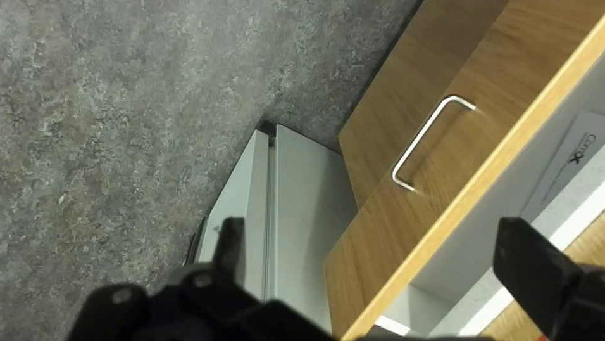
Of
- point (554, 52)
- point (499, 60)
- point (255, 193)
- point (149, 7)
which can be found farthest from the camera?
point (149, 7)

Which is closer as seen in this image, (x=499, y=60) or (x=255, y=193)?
(x=499, y=60)

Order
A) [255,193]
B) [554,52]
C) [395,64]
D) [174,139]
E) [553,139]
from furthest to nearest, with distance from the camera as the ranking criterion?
[174,139]
[395,64]
[255,193]
[553,139]
[554,52]

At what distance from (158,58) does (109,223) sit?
0.548 m

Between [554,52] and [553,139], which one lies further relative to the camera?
[553,139]

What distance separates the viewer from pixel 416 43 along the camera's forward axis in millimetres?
972

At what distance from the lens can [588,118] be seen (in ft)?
1.701

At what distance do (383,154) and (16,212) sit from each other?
116.5 cm

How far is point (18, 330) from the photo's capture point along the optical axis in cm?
158.3

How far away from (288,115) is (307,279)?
2.142 ft

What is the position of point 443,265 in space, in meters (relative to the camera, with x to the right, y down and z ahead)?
(0.180, 0.121, 0.604)

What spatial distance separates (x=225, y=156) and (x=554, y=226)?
102.5 cm

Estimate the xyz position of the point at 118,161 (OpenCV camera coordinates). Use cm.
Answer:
(-53.4, -2.7, 132.0)

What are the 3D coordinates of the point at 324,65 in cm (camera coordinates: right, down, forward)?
(5.8, -27.6, 122.8)

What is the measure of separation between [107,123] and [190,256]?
44.0 centimetres

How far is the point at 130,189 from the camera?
53.60 inches

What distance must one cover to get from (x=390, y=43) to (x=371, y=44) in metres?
0.049

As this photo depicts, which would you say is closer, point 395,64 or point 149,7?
point 395,64

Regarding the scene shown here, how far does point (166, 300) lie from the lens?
11.3 centimetres

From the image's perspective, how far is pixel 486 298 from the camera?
17.07 inches

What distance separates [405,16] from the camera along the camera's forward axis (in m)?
1.184

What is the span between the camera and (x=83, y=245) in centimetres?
144.0

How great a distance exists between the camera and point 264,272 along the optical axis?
2.248 feet
